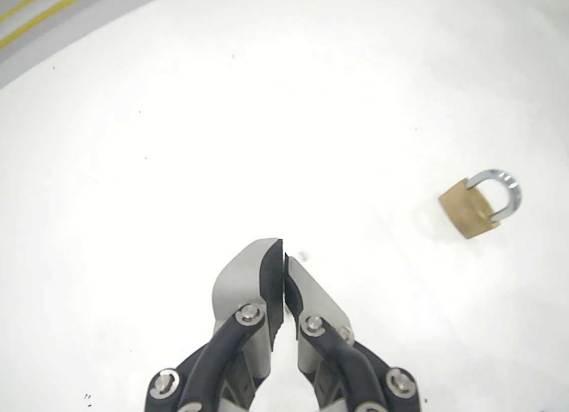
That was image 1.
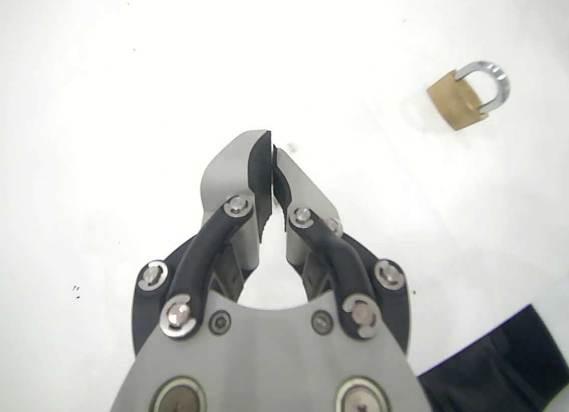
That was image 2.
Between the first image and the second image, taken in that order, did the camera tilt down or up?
down
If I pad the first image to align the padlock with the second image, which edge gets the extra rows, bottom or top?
bottom
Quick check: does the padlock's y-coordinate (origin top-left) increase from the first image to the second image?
no
